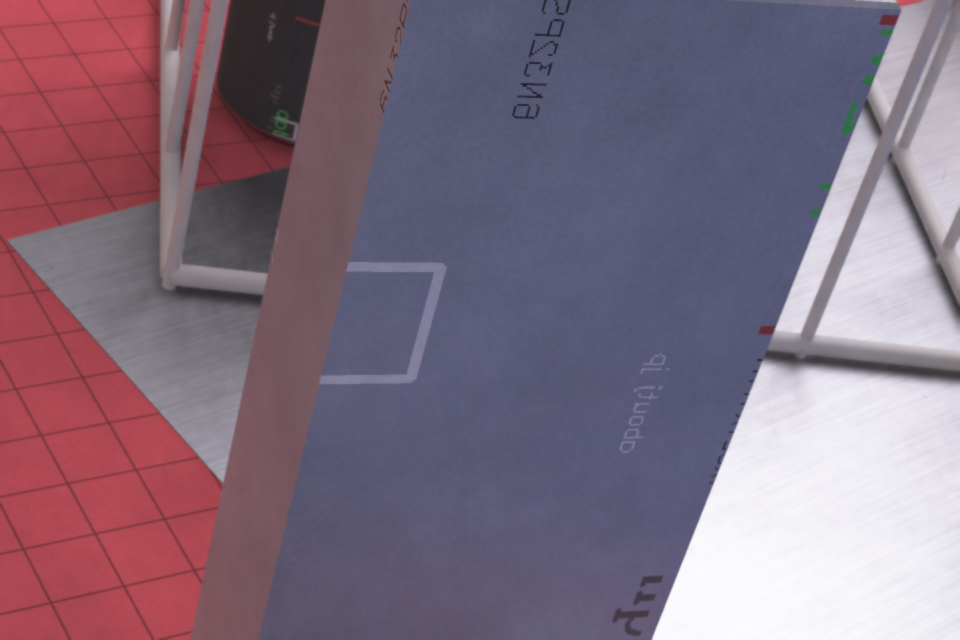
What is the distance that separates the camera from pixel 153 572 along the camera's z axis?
0.467m

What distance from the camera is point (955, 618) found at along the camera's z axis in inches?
20.19

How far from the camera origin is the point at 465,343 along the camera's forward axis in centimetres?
36.8

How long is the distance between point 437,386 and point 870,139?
0.336m

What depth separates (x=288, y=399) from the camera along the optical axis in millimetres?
382

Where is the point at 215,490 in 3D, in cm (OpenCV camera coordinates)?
(-5.9, 3.8, 49.1)

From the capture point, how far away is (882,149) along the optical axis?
0.539 m

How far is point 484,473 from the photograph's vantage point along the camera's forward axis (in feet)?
1.279

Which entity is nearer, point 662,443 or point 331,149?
point 331,149

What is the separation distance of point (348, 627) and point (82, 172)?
0.678 ft

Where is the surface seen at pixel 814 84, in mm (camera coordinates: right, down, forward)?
(53, -38, 352)

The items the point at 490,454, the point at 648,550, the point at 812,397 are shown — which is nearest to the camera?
the point at 490,454

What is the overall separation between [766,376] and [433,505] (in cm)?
19.7

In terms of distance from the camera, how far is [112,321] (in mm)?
528

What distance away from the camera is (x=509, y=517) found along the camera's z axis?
399mm

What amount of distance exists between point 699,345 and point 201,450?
0.156 metres

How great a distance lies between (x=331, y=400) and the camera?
0.368 m

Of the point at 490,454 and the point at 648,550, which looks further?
the point at 648,550

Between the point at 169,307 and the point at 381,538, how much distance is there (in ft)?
0.525

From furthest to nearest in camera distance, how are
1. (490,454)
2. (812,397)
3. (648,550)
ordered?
(812,397), (648,550), (490,454)

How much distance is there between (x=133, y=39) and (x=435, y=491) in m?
0.278

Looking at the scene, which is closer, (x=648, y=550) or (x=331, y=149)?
(x=331, y=149)

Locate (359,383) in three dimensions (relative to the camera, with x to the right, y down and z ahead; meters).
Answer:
(-0.020, 0.011, 0.367)
